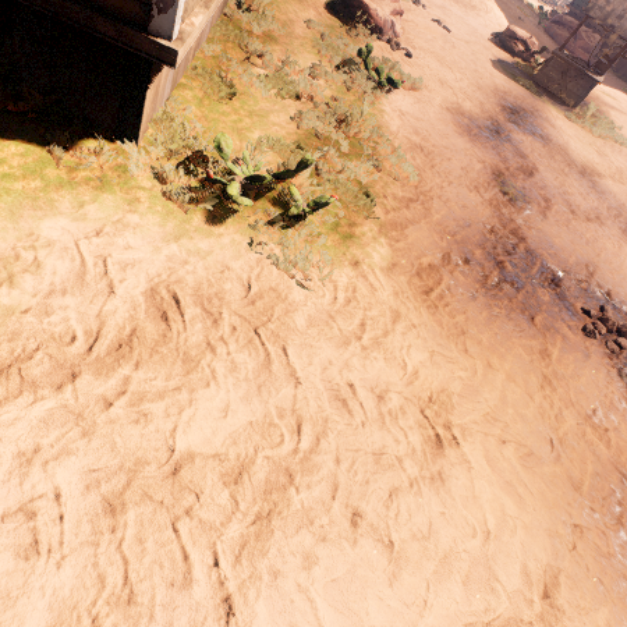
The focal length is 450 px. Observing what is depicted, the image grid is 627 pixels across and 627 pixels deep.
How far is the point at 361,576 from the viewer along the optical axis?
252 cm

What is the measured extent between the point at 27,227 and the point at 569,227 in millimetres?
7287

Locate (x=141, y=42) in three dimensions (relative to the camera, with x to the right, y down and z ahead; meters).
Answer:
(-1.24, -1.94, 3.06)

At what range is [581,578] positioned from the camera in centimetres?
319

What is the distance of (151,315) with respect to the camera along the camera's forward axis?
2.91 metres

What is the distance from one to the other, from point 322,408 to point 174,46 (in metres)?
2.79

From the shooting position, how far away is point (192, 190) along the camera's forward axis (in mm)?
3774

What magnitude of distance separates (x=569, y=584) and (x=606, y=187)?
8.74m

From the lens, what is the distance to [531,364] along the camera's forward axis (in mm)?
4511

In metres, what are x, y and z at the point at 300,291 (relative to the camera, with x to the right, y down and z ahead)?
(-0.12, -0.18, 3.67)

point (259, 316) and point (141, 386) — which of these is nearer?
point (141, 386)

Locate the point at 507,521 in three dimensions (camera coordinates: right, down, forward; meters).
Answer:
(1.30, 1.42, 3.21)

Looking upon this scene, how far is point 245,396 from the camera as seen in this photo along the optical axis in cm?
287

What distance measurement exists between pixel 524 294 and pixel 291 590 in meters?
4.22

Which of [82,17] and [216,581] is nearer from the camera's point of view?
[216,581]

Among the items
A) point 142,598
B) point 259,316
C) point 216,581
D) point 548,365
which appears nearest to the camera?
point 142,598

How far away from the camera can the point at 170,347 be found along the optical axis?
111 inches

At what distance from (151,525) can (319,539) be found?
93cm

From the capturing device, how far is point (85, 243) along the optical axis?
2984 mm

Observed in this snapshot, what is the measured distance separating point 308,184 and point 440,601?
3.68m

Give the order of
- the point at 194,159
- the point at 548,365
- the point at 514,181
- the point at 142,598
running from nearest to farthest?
1. the point at 142,598
2. the point at 194,159
3. the point at 548,365
4. the point at 514,181

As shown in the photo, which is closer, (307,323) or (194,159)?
(307,323)

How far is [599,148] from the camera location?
1125 cm
